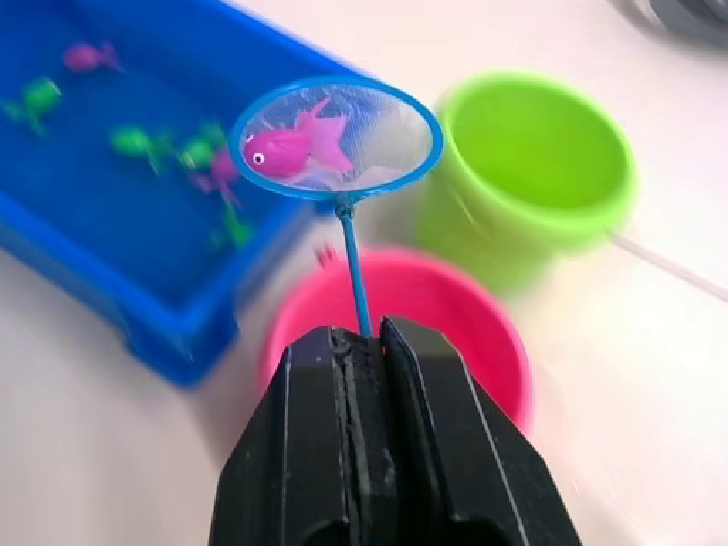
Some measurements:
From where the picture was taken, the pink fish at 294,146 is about 7.9 inches away.
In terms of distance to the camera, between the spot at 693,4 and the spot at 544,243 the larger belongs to the spot at 693,4.
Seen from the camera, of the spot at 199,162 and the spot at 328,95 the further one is the spot at 199,162.
